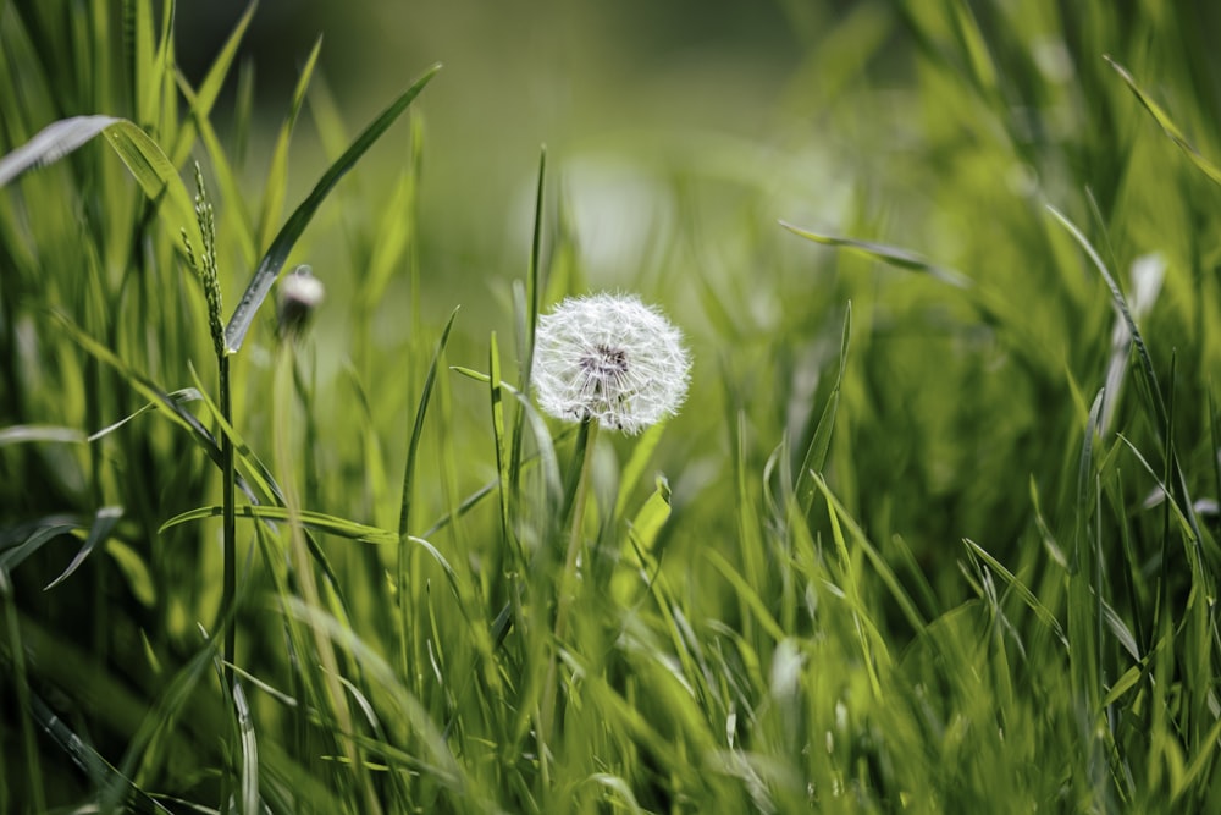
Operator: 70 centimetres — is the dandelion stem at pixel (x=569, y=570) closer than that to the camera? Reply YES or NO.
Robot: YES
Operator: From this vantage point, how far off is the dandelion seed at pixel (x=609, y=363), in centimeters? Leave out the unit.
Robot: 43.9
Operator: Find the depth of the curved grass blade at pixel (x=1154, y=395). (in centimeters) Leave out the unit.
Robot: 44.9
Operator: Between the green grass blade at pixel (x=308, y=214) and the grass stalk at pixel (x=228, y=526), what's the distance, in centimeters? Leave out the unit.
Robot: 9.1
